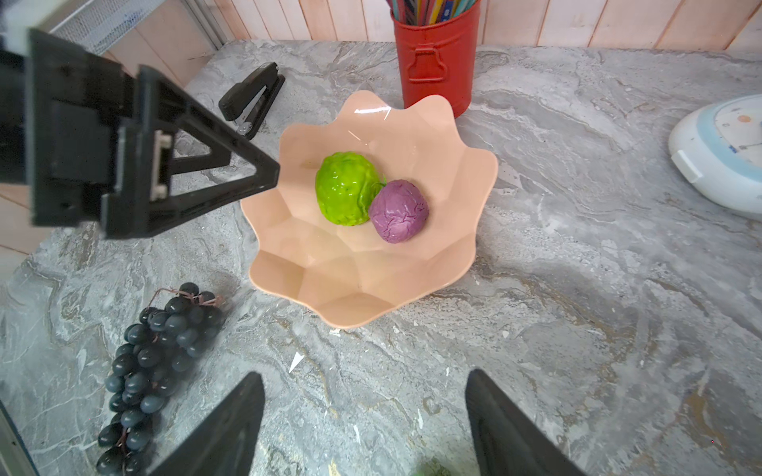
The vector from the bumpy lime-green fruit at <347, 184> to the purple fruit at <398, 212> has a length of 5.6cm.
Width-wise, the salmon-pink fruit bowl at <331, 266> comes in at 23.8cm.
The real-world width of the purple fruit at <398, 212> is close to 5.4cm.
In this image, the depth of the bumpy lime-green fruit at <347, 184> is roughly 25.9cm.
